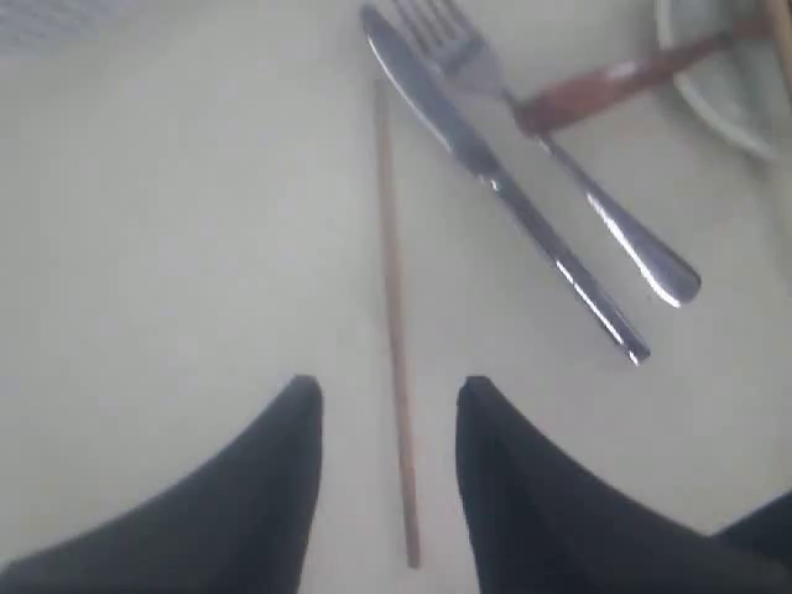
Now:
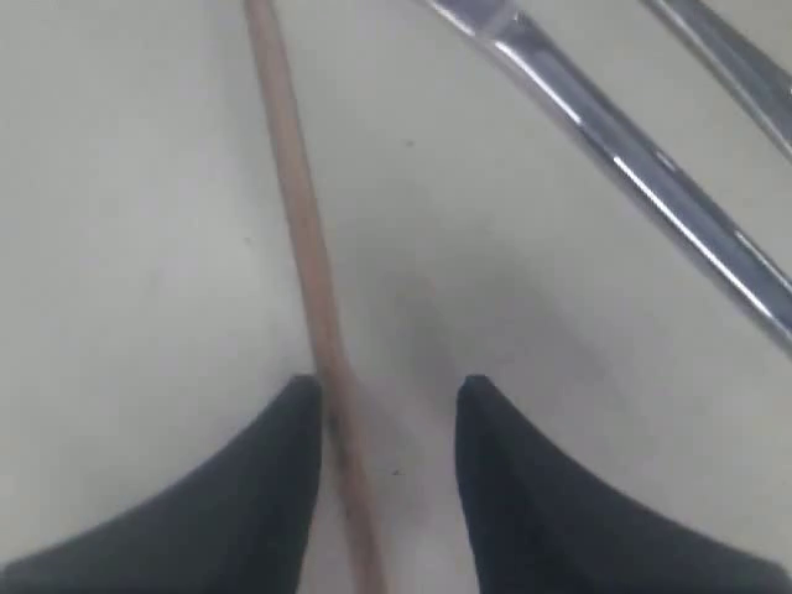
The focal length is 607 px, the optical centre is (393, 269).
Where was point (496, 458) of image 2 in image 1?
on the gripper
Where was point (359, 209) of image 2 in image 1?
[417, 253]
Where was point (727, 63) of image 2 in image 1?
[600, 205]
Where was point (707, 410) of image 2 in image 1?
[567, 365]
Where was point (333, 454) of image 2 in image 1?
[391, 365]
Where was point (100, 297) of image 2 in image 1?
[291, 279]
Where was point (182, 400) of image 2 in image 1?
[324, 331]
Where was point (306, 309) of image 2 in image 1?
[386, 297]
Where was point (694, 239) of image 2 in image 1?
[573, 286]
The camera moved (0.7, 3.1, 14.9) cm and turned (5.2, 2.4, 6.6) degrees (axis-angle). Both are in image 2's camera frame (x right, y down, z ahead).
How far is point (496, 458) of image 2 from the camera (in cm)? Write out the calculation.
Match in image 1: it moves with the camera, so can't triangulate
Depth ≈ 8.8 cm
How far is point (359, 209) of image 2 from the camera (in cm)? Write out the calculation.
Match in image 1: (417, 253)
Lens distortion: small
Without the rotation = (417, 253) rotated by (-5.2, -2.4, -6.6) degrees = (393, 307)
Disparity in y = 307 - 209 = 98 px
Pixels from centre = 307 - 269 = 38 px
Depth = (focal length · move down - pixels from centre · move ahead) / disparity = (607 · 3.1 - 38 · 14.9) / 98 = (1881.7 - 566.2) / 98 = 1315.5 / 98 = 13.4 cm
